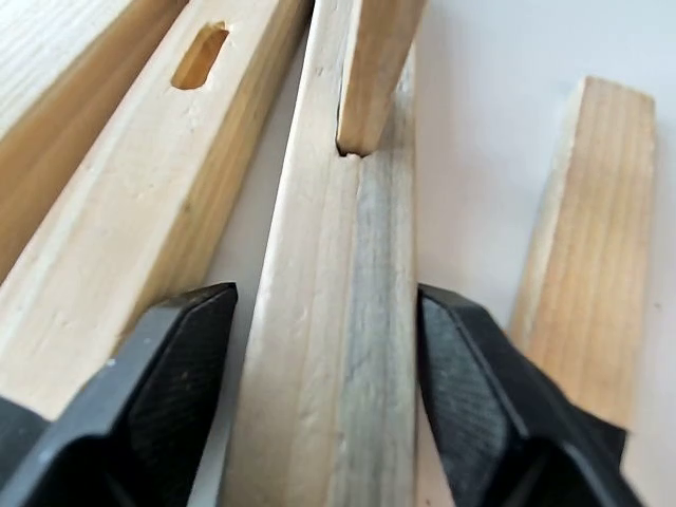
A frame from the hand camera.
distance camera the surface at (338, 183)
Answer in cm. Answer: 8.9 centimetres
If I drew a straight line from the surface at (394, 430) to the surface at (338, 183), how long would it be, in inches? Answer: 2.5 inches
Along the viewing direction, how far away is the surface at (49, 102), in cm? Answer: 9.0 centimetres
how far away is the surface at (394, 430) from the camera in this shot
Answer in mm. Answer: 67 millimetres
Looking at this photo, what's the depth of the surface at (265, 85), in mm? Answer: 111 millimetres
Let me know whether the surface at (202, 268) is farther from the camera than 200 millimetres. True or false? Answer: false
